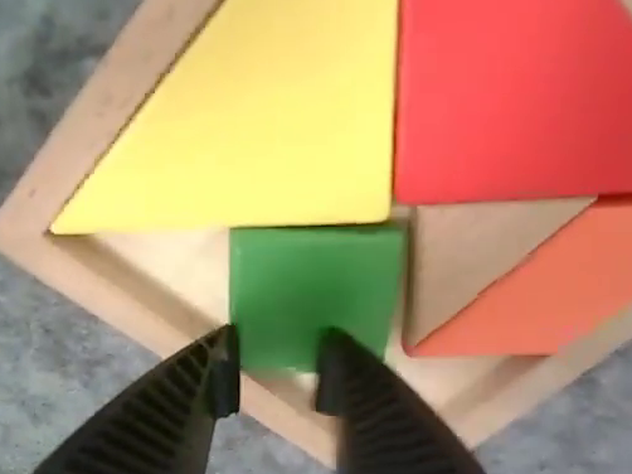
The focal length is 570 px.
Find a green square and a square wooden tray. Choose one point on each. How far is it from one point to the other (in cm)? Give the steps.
Green square: pixel (314, 285), depth ≈ 11.9 cm
Square wooden tray: pixel (97, 117), depth ≈ 10.8 cm
Offset in the image plane ≈ 5.3 cm
Depth offset = 11.9 - 10.8 = 1.1 cm
Distance = sqrt(offset in the image plane^2 + depth offset^2) = sqrt(5.3^2 + 1.1^2) = 5.4 cm
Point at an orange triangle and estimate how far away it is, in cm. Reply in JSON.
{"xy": [553, 294], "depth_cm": 12.1}
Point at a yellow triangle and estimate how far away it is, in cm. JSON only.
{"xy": [276, 117], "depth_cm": 10.6}
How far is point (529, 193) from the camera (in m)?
0.110
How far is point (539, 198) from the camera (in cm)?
11.0
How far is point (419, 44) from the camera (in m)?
0.100
